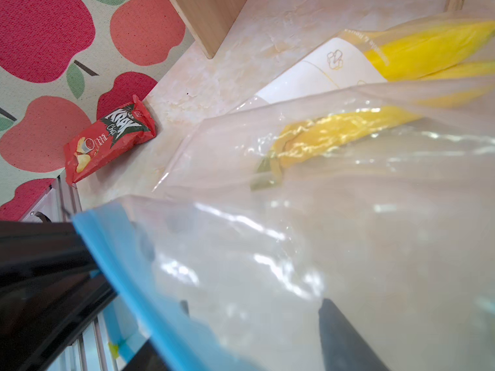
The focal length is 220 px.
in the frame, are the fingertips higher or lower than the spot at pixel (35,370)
higher
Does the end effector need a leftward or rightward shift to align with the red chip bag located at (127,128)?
left
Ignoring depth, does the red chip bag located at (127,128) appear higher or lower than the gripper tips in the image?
higher
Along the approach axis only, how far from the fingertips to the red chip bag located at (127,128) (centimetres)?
36.4 centimetres
